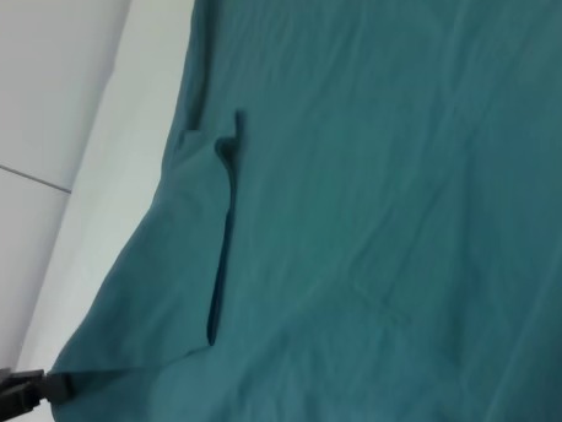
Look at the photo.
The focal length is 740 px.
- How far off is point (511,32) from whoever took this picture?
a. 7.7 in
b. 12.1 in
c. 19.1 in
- b. 12.1 in
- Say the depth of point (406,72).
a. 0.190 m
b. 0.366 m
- b. 0.366 m
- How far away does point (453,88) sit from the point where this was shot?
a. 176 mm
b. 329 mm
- b. 329 mm
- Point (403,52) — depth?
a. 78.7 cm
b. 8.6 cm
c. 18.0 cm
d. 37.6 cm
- d. 37.6 cm
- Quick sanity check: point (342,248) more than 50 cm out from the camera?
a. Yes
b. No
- b. No
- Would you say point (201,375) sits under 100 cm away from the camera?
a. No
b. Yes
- b. Yes
